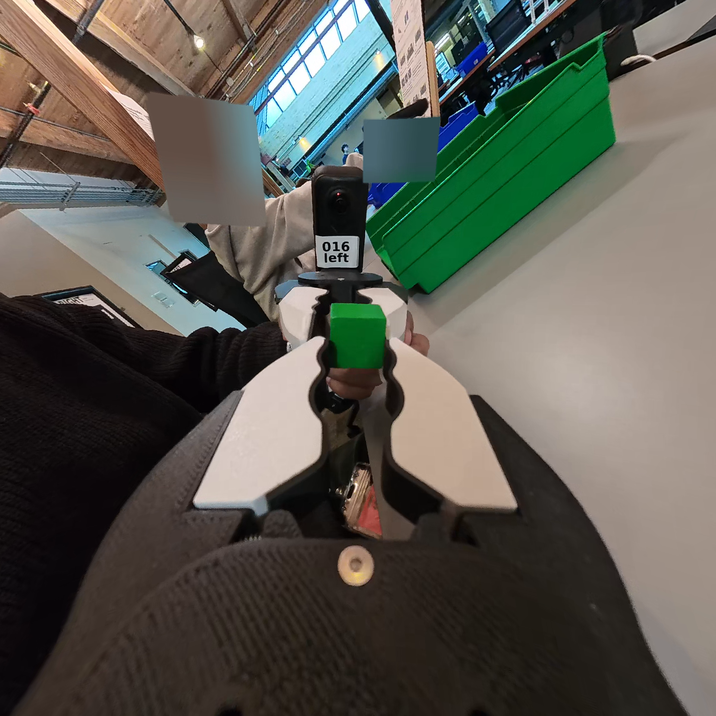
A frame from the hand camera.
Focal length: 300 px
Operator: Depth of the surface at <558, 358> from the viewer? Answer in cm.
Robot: 20.7
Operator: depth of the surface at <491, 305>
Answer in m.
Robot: 0.298
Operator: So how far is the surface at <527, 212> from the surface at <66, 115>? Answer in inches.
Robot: 208.5
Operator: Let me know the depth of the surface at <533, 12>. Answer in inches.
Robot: 77.6
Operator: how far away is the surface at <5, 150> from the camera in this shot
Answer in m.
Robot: 2.772
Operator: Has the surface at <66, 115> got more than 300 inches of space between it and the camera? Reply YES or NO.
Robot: NO.
